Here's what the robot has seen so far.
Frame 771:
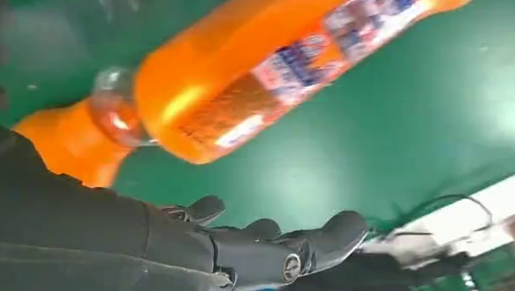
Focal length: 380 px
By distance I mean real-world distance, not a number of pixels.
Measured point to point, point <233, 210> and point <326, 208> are 15.0cm apart.
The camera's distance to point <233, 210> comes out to 52.7cm.
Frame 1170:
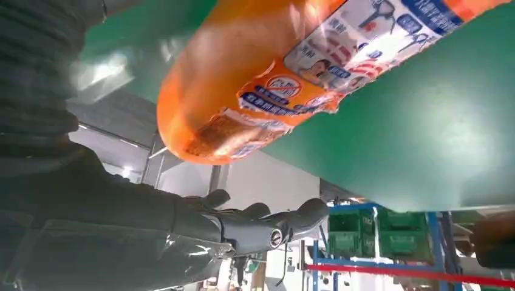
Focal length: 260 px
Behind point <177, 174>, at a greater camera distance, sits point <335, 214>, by 158.8cm.
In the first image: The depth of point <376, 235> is 73.3cm.
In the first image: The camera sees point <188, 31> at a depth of 24.7cm.
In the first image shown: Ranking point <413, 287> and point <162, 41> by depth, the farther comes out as point <413, 287>.
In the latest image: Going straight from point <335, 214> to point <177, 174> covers 214.3cm.
